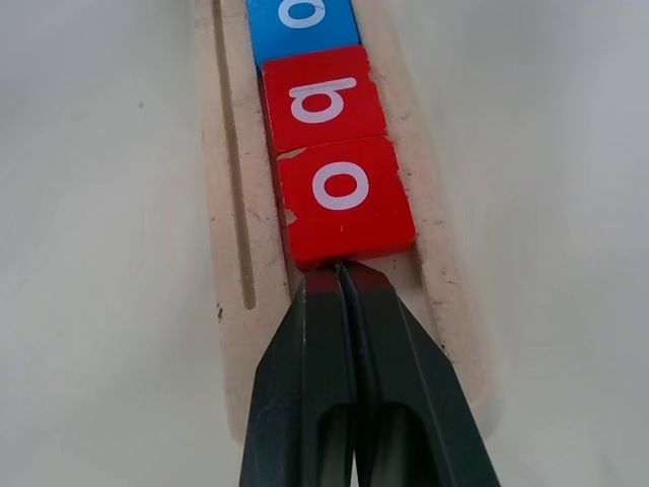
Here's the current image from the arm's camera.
Query: What is the depth value of the spot at pixel column 214, row 121? Report lengths in centimeters. Answer in a sentence.
Result: The camera is 11.6 cm from the spot at pixel column 214, row 121.
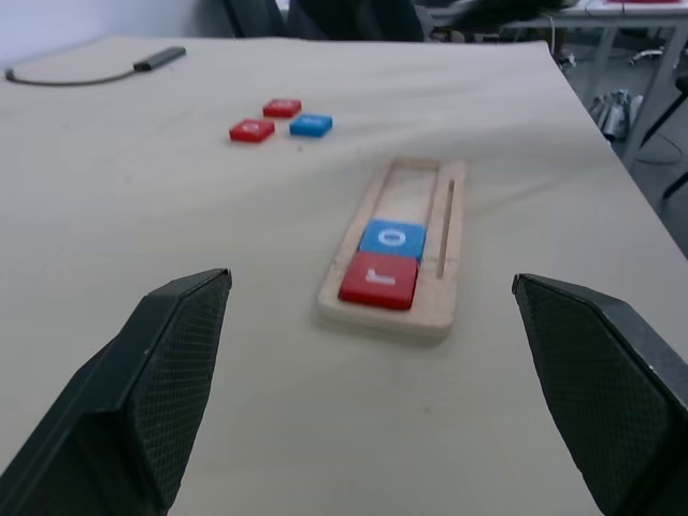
Query: What is the depth value of the spot at pixel column 433, row 153? Report lengths in centimeters. Answer in a sentence.
Result: The camera is 33.8 cm from the spot at pixel column 433, row 153.
